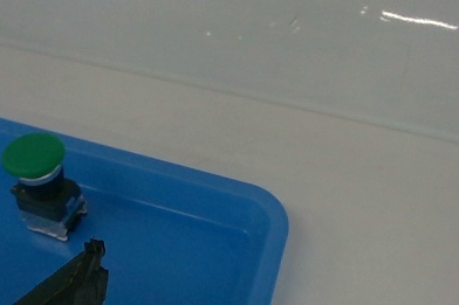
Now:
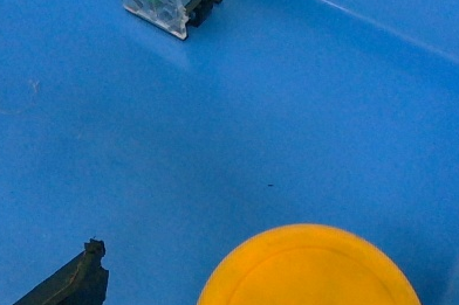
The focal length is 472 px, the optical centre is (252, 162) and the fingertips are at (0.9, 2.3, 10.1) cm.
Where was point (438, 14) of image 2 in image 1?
[205, 202]
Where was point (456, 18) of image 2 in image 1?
[213, 203]
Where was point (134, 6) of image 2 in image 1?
[34, 226]
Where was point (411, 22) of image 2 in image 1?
[195, 208]
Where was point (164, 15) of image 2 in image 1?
[52, 230]
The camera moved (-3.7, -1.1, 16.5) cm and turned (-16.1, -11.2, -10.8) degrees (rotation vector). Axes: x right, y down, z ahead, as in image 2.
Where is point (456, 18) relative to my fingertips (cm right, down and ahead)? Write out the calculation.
In image 1: (213, 203)
Lens distortion: small
Corrected for the turn = (213, 203) rotated by (16.1, 11.2, 10.8) degrees = (311, 70)
Shift in x = 311 − 456 = -145 px
Pixels from centre = 311 − 252 = 59 px
Depth = (focal length × move right − pixels from centre × move ahead) ÷ shift = (472 × (-3.7) − 59 × 16.5) ÷ (-145) = (-1746.4 − 973.5) ÷ (-145) = -2719.9 ÷ (-145) = 18.8 cm
Right of the camera = (x − centre x) × depth ÷ focal length = (456 − 252) × 18.8 ÷ 472 = 8.1 cm
Down from the camera = (y − centre y) × depth ÷ focal length = (18 − 162) × 18.8 ÷ 472 = -5.7 cm
From the fingertips = (right, down, depth) − fingertips = (8.1, -5.7, 18.8) − (0.9, 2.3, 10.1) = (7.2, -8.0, 8.7) cm
If I closed now, would that point be between the fingertips? no
